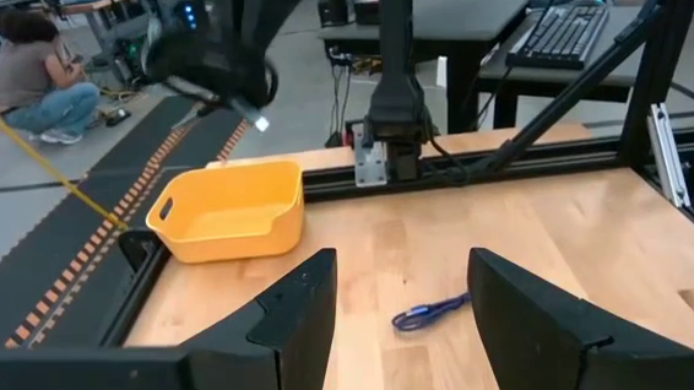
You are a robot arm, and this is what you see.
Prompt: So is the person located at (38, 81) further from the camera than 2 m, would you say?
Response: yes

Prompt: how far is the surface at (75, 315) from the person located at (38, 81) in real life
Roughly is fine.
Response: 2.3 m

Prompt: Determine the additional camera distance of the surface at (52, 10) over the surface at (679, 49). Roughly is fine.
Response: 3.3 m

